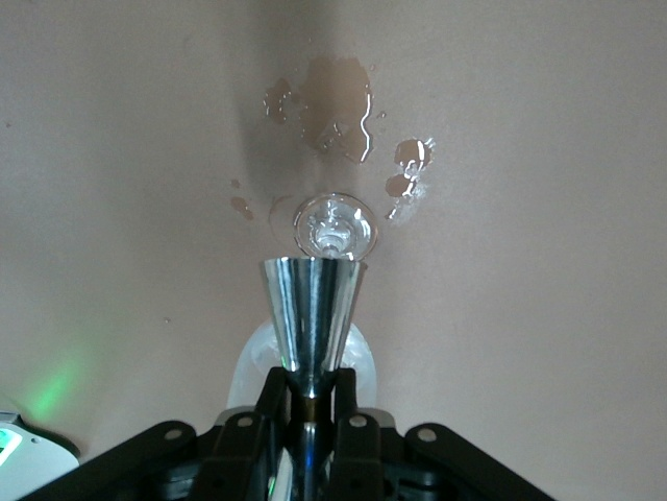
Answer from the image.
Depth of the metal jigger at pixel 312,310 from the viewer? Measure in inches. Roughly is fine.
5 inches
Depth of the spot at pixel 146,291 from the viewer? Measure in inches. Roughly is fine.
16 inches
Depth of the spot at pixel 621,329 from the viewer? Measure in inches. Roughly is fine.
14 inches
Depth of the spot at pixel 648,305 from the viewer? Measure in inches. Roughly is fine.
13 inches
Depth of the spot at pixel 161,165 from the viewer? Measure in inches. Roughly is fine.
12 inches
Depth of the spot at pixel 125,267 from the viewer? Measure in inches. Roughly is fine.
15 inches
